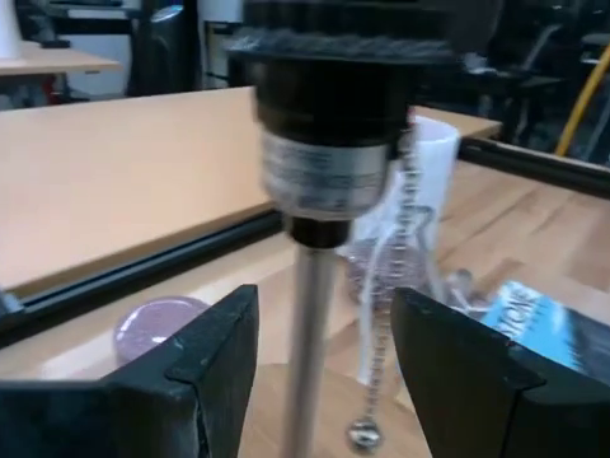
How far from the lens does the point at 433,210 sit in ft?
1.217

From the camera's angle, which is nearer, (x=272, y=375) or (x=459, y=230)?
(x=272, y=375)

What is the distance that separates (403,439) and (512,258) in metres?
0.244

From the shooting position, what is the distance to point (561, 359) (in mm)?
277

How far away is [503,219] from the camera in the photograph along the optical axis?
1.563ft

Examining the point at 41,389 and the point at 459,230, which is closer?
the point at 41,389

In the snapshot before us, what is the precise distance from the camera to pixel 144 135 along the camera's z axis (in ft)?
2.383

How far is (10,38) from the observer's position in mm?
1676

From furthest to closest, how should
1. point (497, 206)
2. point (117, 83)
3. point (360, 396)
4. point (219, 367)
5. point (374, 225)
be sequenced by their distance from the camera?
point (117, 83)
point (497, 206)
point (374, 225)
point (360, 396)
point (219, 367)

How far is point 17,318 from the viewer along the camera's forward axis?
25.6 centimetres

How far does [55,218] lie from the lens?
0.432m

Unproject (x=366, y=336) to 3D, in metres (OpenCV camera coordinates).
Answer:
(0.042, 0.075, 0.290)

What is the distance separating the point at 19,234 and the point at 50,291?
0.159 m

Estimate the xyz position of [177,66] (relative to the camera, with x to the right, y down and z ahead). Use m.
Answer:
(-0.483, -0.609, 1.516)

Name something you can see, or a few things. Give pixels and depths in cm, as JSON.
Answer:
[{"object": "black socket", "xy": [339, 94], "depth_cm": 7.9}, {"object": "metal post", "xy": [311, 332], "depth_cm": 12.5}]

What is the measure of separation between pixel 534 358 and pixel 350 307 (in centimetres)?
25.9

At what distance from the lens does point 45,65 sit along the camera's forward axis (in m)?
1.627
